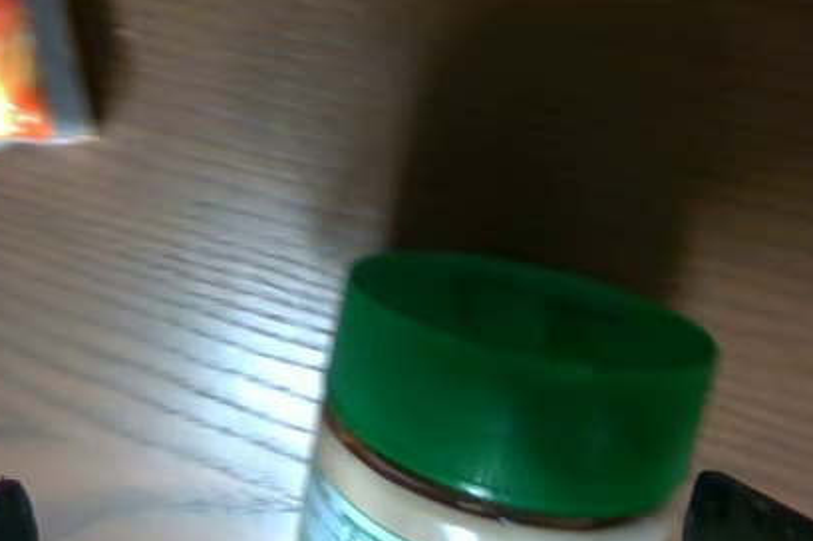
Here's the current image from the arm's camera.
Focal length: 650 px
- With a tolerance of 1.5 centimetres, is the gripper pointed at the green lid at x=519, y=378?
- no
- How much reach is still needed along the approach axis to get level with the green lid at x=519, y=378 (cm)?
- 0.9 centimetres
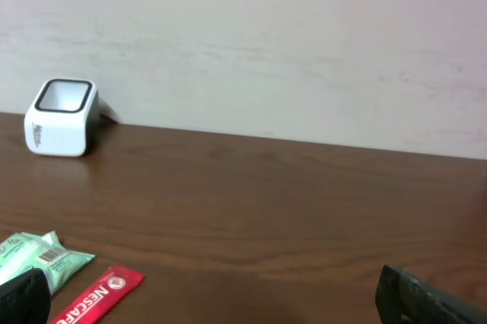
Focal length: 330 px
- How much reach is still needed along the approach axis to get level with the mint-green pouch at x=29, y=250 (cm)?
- 16.5 centimetres
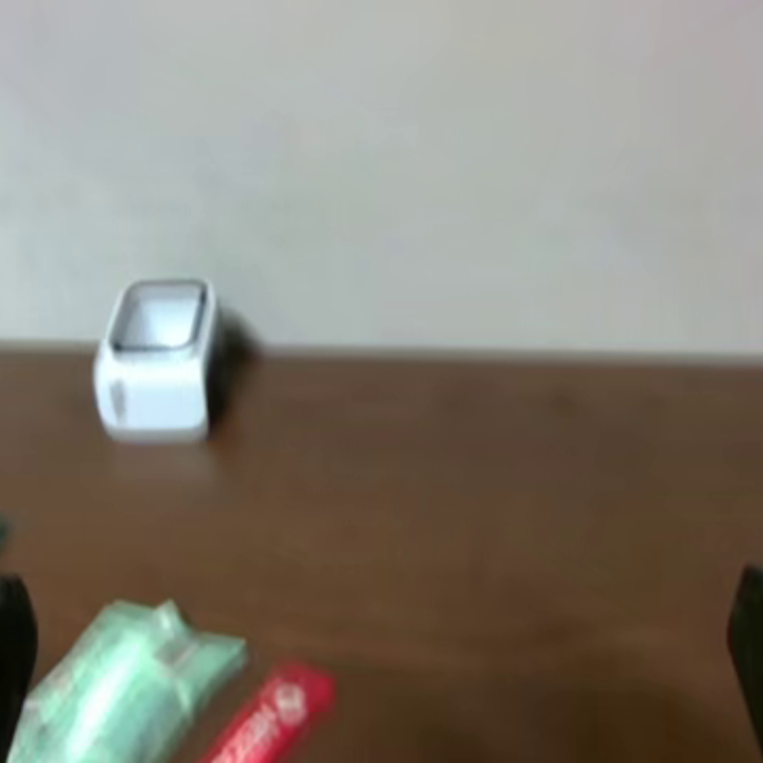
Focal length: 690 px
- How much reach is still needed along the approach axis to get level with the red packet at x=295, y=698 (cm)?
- 17.7 centimetres
